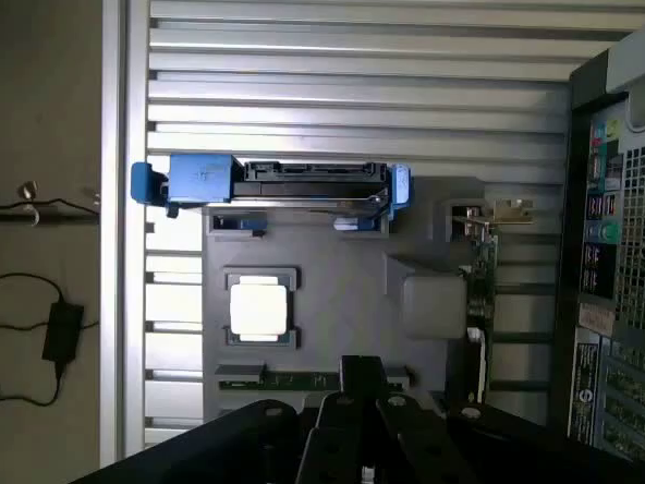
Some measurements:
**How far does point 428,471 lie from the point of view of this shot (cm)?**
Roughly 7.6 cm

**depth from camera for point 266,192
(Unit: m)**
Roughly 0.184 m

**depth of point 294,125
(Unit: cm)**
Roughly 33.8 cm

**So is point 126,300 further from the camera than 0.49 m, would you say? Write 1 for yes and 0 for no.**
0

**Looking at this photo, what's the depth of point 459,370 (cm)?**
Roughly 27.0 cm

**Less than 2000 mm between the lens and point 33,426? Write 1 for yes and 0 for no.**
1

